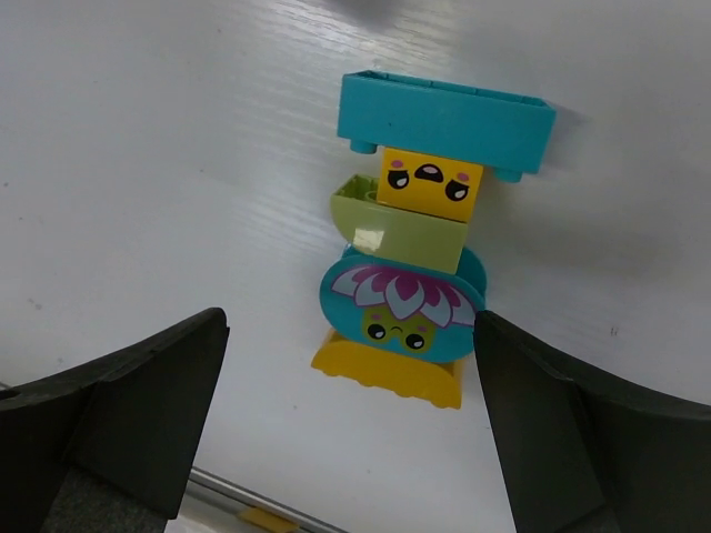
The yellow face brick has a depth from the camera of 6 inches.
